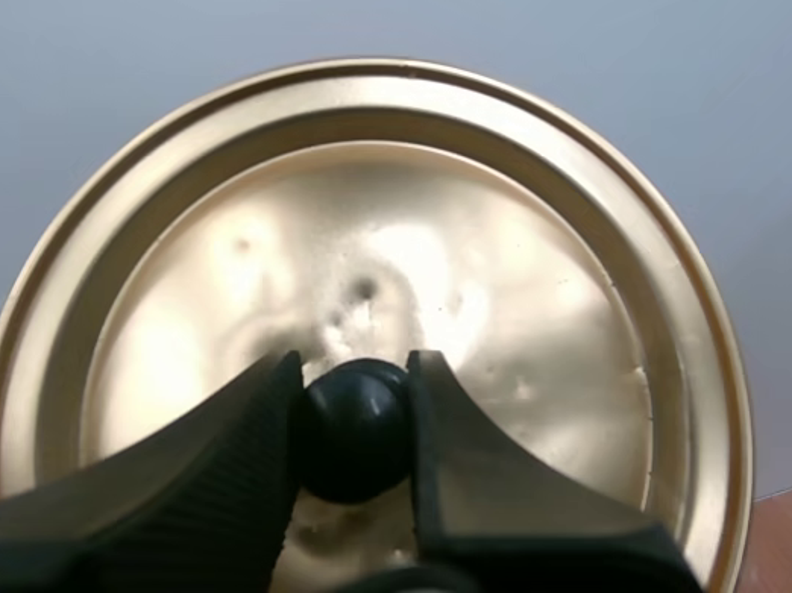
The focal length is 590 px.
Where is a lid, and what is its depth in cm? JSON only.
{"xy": [342, 210], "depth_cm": 15.3}
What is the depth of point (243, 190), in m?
0.15
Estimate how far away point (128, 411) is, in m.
0.14
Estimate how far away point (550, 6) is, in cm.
31.7
